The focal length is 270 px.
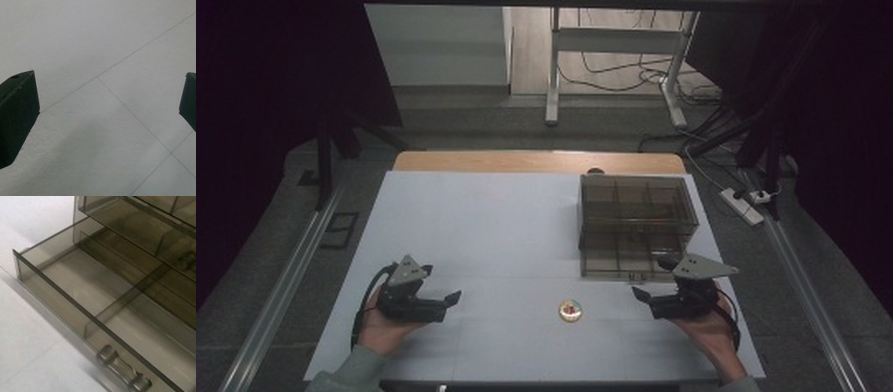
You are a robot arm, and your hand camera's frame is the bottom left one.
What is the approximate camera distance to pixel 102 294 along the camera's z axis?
21.7cm

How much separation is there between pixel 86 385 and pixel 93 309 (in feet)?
0.20

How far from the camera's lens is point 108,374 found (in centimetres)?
17.3

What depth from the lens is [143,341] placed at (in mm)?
194

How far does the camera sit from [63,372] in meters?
0.17

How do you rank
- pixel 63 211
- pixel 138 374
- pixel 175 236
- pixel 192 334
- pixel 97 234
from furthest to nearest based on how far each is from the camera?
pixel 63 211
pixel 97 234
pixel 192 334
pixel 175 236
pixel 138 374

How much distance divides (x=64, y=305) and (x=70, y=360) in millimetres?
36

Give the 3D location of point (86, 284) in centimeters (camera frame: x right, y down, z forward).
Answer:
(-1.0, -0.7, 22.2)

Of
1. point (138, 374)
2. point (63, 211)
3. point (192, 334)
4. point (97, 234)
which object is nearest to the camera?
point (138, 374)

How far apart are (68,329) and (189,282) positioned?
0.09 metres

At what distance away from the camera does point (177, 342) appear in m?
0.20

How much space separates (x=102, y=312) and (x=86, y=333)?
25 millimetres

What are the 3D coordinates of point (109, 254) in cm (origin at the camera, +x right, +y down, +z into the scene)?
(1.0, -3.4, 24.3)

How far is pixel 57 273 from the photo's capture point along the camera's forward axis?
0.23m

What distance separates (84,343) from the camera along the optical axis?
0.19 m

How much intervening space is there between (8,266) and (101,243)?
8.3 centimetres

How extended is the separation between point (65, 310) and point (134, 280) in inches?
2.74

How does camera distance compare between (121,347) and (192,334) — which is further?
(192,334)

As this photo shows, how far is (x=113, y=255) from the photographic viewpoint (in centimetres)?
24.2

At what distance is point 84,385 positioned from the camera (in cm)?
16.7

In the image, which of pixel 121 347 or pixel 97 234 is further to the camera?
pixel 97 234

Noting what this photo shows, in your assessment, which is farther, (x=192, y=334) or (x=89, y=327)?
(x=192, y=334)

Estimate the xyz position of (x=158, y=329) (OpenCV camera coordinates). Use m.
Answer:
(0.043, 0.026, 0.202)
